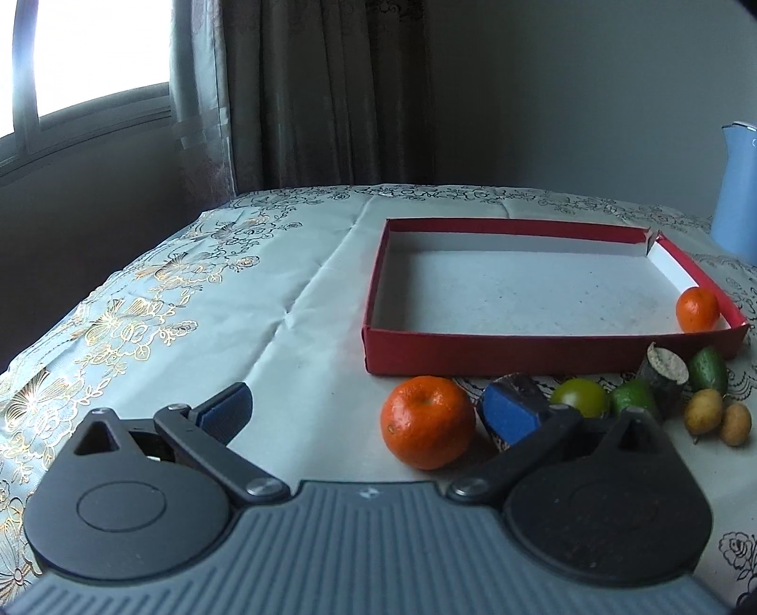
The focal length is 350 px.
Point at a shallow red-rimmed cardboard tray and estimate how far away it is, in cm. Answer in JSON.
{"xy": [466, 295], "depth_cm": 28.1}
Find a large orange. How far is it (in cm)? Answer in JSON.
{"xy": [426, 415], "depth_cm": 14.6}
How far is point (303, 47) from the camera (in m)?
0.675
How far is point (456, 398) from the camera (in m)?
0.152
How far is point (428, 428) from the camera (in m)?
0.143
